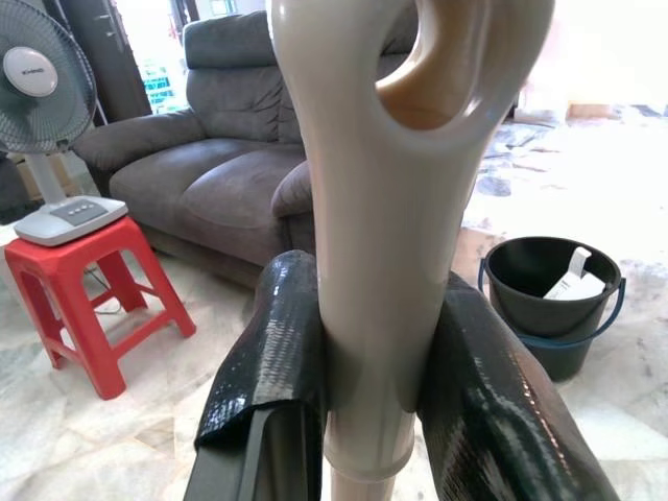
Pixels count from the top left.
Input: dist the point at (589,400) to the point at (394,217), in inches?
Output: 41.8 in.
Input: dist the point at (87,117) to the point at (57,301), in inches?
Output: 18.0 in.
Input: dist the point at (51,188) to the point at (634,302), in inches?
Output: 61.8 in.
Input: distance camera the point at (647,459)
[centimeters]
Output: 79.7 cm.
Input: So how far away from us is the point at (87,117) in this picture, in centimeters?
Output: 105.1 cm.
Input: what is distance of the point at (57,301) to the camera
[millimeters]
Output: 989 mm.
